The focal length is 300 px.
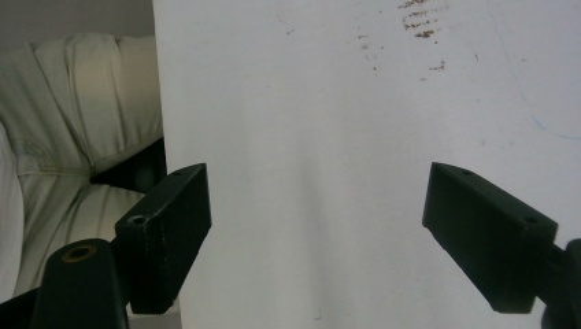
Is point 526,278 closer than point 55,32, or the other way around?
point 526,278

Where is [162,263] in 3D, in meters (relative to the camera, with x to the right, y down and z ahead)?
(-0.030, 0.024, 0.071)

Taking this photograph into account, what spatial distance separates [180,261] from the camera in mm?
79

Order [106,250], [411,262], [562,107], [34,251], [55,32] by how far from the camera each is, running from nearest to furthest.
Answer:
[106,250] < [411,262] < [562,107] < [34,251] < [55,32]

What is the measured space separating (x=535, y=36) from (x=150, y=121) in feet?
1.446

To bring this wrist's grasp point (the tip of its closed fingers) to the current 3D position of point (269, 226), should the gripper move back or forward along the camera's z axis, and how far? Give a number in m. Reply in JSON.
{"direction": "forward", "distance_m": 0.110}

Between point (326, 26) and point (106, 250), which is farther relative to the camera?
point (326, 26)

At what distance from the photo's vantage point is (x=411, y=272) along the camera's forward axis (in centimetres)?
21.1

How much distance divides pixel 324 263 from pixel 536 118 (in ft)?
0.669

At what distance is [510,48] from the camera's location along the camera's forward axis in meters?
0.251

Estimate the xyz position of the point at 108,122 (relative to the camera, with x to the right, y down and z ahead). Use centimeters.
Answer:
(-24.4, -5.6, 39.9)

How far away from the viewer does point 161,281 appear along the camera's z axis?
7.0 centimetres

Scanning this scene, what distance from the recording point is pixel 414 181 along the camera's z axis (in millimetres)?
227

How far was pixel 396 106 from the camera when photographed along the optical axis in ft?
0.794

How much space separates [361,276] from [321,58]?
178 mm

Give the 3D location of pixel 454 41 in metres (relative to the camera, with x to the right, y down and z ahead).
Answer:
(0.141, -0.105, 0.254)

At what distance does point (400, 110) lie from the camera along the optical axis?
0.790ft

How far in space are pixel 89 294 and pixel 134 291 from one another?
1.7 centimetres

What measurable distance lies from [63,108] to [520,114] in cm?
49.1

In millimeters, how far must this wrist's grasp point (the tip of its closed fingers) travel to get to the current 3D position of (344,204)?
119

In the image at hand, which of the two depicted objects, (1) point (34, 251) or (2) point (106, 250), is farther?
(1) point (34, 251)

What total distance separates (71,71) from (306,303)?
40.5cm

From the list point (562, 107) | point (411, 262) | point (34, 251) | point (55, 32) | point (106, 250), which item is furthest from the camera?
point (55, 32)

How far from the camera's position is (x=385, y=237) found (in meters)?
0.217

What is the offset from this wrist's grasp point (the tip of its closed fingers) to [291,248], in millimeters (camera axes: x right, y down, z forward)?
(-8, 55, 106)

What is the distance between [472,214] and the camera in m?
0.081

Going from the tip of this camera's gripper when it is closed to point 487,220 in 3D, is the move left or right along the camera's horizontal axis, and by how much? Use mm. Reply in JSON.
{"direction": "right", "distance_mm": 42}
